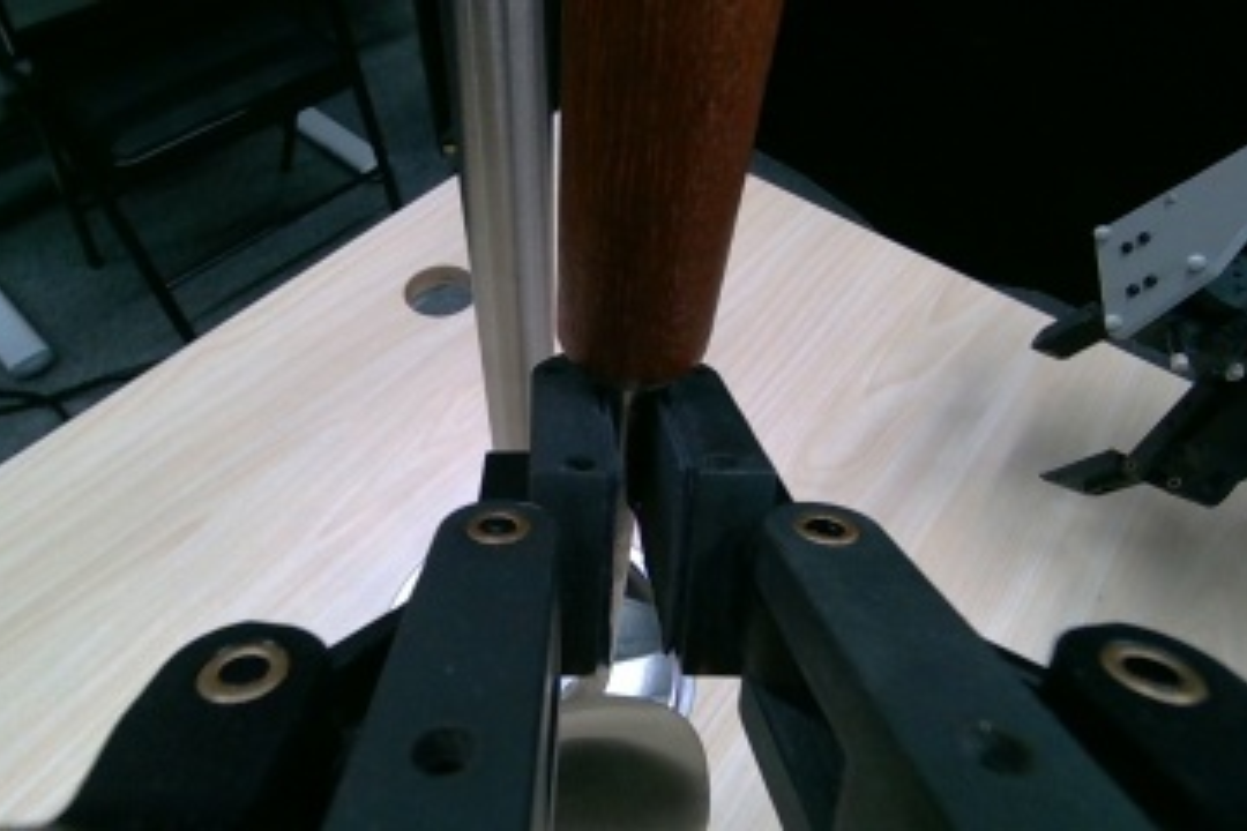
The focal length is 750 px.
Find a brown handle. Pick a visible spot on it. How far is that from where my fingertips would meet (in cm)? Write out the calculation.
Where the fingertips would meet: pixel (635, 429), depth: about 11.2 cm
Brown handle: pixel (666, 60), depth: about 7.1 cm
Ahead = object depth - fingertip depth = 7.1 - 11.2 = -4.1 cm
Right of the fingertips: about 0.0 cm
Down from the fingertips: about -3.6 cm
Total distance = sqrt(ahead^2 + right^2 + down^2) = sqrt((-4.1)^2 + 0.0^2 + (-3.6)^2) = 5.5 cm
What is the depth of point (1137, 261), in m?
0.295
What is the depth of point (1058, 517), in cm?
40.5
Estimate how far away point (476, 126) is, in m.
0.126
